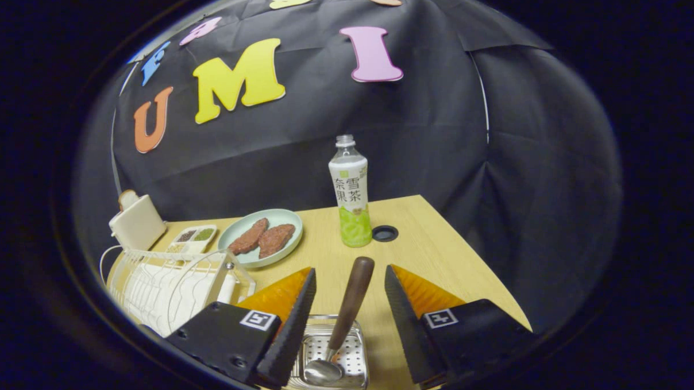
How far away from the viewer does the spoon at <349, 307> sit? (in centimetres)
11.5

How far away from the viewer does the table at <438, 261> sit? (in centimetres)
26.7

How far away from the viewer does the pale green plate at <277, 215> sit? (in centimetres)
45.1

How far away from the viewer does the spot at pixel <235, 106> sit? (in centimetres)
44.0

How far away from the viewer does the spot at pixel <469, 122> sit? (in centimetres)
51.2

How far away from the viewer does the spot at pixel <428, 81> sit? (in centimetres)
45.7

